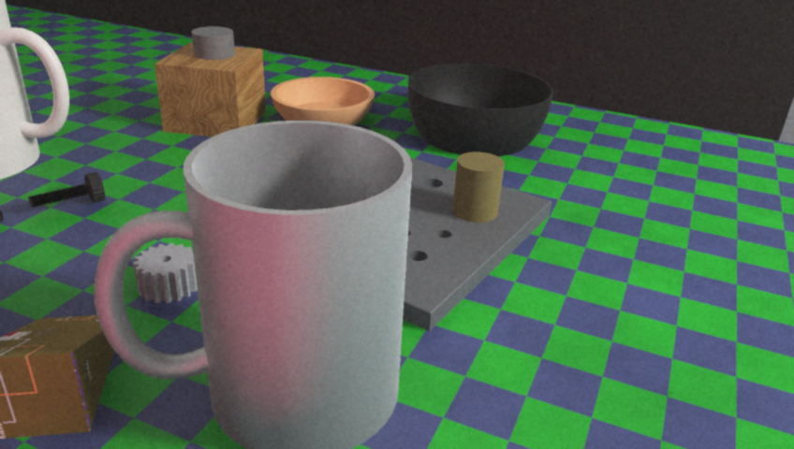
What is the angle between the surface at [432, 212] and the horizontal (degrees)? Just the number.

0

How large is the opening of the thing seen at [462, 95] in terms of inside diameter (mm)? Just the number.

117

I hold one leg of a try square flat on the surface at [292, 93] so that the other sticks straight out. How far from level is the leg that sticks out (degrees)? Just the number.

24

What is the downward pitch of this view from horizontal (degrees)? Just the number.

29

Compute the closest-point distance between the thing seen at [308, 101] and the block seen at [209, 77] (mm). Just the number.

7

